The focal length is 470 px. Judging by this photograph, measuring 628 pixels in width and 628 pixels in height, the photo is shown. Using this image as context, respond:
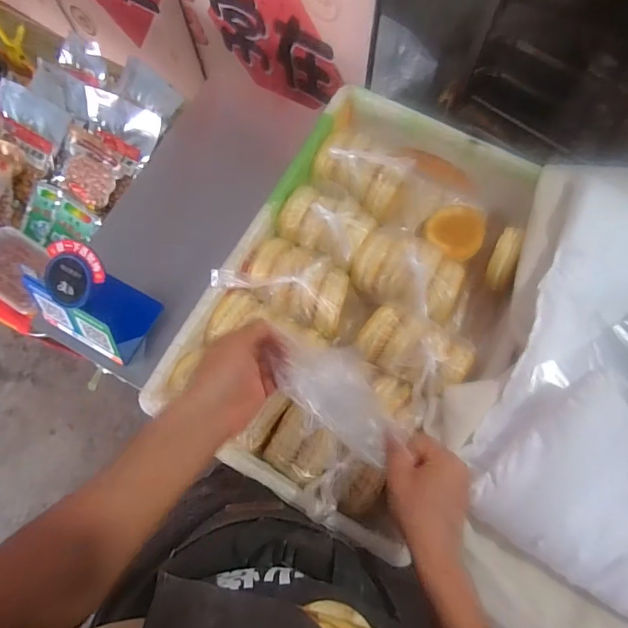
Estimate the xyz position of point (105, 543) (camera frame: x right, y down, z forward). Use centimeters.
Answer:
(-17.2, 18.9, 38.7)

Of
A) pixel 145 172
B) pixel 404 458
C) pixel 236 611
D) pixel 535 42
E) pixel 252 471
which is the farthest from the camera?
pixel 535 42

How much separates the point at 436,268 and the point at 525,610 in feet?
1.442

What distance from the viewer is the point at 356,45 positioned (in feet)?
2.813

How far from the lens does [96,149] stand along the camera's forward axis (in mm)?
910

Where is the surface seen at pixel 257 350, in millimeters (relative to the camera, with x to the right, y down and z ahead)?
(-62, 40, 516)

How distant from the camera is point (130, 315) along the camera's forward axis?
30.55 inches

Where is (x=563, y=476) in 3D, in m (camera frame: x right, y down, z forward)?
(0.255, 0.166, 0.481)

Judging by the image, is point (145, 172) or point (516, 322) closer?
point (516, 322)

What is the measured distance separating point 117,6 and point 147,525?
1345mm

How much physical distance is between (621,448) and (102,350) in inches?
28.72

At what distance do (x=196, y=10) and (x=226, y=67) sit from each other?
13.6 cm

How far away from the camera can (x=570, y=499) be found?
485 millimetres

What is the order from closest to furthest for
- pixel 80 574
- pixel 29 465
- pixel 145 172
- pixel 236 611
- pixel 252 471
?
pixel 236 611, pixel 80 574, pixel 252 471, pixel 145 172, pixel 29 465

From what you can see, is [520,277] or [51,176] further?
[51,176]

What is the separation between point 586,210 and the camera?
0.618m

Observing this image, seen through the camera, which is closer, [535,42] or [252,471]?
[252,471]

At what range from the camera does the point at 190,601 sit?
0.944ft

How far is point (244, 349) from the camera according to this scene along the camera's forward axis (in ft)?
1.557

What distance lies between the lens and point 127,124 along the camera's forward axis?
917mm

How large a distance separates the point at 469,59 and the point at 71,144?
887 millimetres

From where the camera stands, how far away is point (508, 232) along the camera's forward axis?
2.333ft

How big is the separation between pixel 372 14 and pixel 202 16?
0.501 metres
